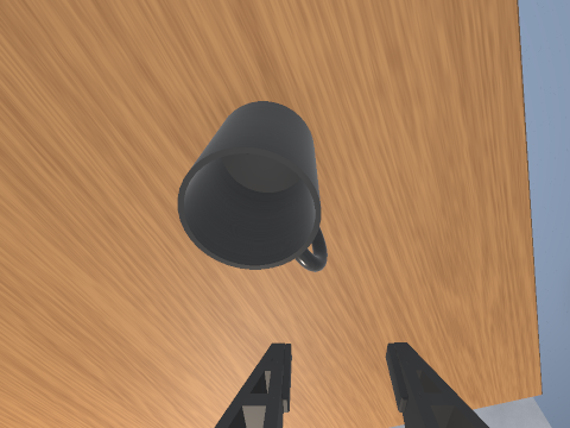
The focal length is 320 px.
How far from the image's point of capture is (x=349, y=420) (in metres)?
0.43

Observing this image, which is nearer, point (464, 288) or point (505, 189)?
point (505, 189)

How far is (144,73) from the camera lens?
21.3cm

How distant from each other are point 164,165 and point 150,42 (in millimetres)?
82

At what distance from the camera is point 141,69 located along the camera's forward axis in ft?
0.70

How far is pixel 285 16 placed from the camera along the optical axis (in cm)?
19.2

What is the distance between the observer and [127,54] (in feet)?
0.68

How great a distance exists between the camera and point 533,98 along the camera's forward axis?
1.08 m

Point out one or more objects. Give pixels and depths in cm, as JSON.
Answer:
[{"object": "mug", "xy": [257, 192], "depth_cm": 24.9}]

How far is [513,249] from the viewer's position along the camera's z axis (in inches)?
10.75

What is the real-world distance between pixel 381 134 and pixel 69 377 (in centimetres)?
43.7

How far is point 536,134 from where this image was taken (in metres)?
1.15

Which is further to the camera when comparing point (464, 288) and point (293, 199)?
point (464, 288)

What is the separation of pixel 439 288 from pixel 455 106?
0.563 feet

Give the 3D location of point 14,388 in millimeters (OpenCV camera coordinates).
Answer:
(-322, 208, 408)

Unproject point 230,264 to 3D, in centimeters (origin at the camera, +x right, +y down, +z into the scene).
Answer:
(-2.9, 2.7, 17.8)

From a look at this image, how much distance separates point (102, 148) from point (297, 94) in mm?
145
